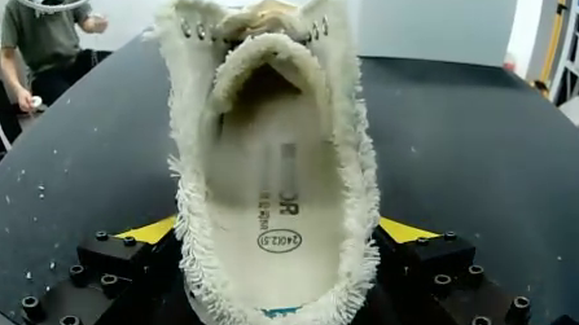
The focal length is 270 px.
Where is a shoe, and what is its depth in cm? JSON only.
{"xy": [271, 143], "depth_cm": 13.5}
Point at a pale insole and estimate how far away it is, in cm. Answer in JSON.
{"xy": [273, 192], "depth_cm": 11.8}
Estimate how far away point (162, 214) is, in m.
0.135
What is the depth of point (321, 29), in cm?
12.6
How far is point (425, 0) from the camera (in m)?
0.292
